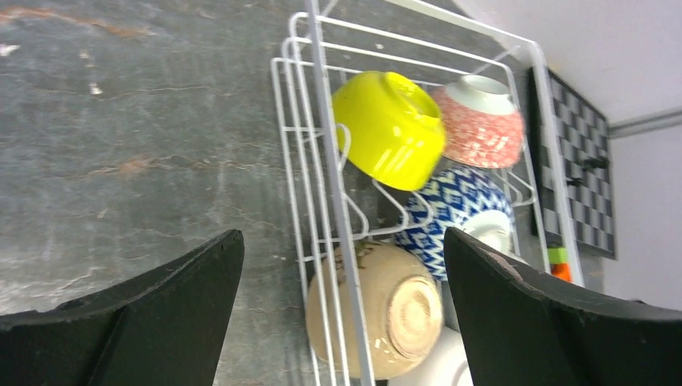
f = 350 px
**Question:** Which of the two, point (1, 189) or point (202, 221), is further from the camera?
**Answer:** point (202, 221)

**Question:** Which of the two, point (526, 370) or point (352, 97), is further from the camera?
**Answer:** point (352, 97)

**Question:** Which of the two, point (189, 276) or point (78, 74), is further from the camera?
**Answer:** point (78, 74)

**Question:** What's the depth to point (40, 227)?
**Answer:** 21.0 cm

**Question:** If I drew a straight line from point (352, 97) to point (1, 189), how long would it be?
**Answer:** 22.8 cm

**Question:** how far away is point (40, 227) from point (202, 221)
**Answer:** 9.4 cm

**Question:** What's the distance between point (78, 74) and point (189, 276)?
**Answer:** 21.7 cm

